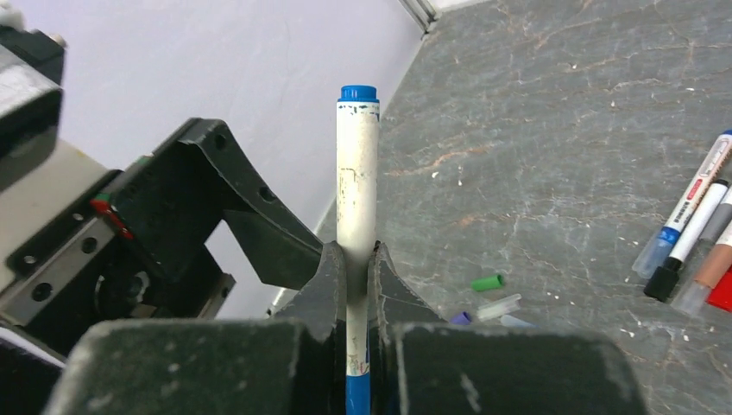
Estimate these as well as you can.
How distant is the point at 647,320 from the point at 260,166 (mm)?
Roughly 556 mm.
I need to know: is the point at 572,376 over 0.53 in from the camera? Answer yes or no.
yes
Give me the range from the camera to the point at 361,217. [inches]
Close to 5.2 in.
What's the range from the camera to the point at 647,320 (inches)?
The point at 647,320 sits about 11.0 in away.
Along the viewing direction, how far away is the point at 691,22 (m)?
It's about 0.360 m away.
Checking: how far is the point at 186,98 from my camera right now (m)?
Roughly 0.553 m.
